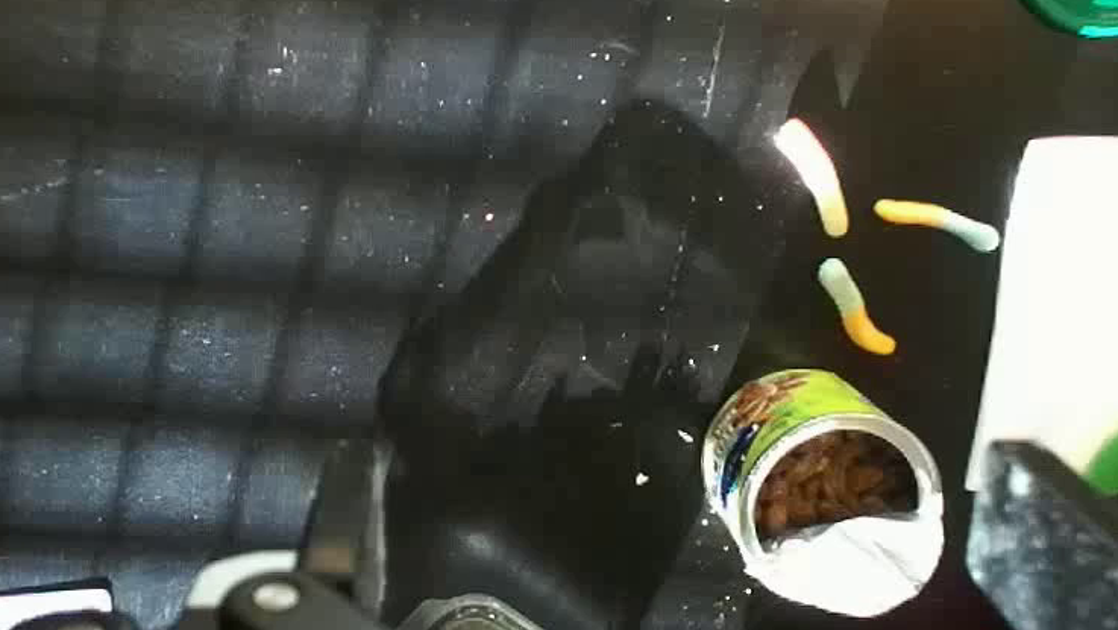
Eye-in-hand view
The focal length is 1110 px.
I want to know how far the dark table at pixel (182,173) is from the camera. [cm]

46.5 cm

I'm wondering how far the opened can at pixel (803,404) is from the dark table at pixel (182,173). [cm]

27.5 cm

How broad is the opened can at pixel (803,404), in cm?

10.8 cm

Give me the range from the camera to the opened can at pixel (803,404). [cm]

45.9 cm

